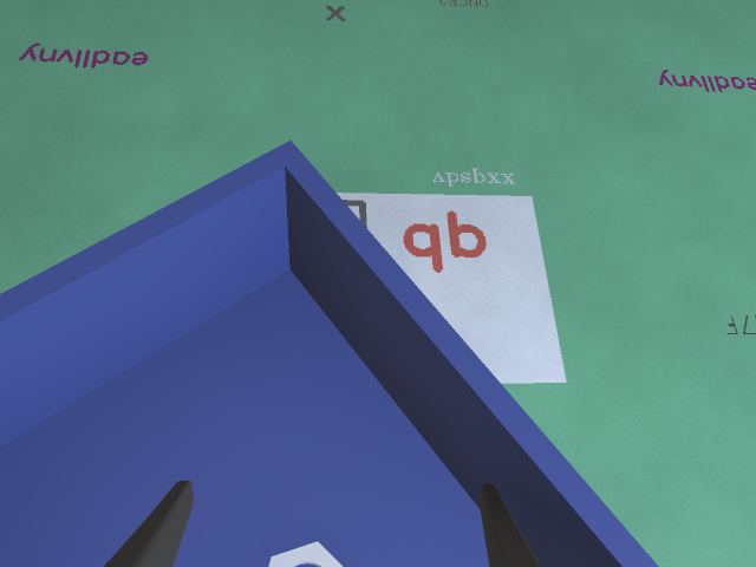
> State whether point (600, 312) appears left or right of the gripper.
right
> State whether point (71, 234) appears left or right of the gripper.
left
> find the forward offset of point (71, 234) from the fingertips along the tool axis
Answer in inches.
2.8 inches
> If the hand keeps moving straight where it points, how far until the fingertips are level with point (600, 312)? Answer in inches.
2.8 inches
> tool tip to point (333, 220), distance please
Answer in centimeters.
6.0 centimeters
